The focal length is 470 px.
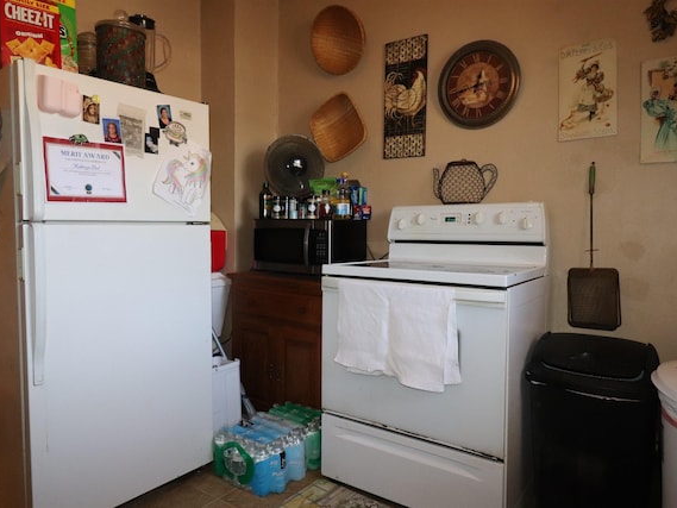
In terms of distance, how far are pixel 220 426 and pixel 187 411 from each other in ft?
1.09

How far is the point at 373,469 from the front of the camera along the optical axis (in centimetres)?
187

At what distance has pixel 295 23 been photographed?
298cm

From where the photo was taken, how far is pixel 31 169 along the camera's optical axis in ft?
4.85

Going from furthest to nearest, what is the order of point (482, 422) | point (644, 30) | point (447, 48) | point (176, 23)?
point (176, 23) → point (447, 48) → point (644, 30) → point (482, 422)

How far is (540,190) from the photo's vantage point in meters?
2.15

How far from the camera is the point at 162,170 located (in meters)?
1.84

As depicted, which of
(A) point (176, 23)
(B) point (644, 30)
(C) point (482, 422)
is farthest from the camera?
(A) point (176, 23)

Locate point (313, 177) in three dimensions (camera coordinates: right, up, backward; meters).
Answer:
(-0.15, 0.44, -2.74)

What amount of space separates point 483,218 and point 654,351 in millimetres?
818

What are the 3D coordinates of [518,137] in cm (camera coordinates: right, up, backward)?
(84, 54, -220)

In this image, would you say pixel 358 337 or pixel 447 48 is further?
pixel 447 48

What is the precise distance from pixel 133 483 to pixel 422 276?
1.35m

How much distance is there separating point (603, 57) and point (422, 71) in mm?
837

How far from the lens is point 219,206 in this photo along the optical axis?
9.71 ft

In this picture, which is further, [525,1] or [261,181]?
[261,181]

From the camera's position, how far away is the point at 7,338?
1.60m

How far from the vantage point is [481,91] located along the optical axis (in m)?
2.28

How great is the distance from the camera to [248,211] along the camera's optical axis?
9.74 feet

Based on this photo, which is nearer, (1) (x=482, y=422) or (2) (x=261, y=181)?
(1) (x=482, y=422)

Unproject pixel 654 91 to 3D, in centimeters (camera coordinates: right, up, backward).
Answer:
(126, 65, -188)

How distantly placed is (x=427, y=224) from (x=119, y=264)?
1.35 meters

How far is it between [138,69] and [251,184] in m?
1.14
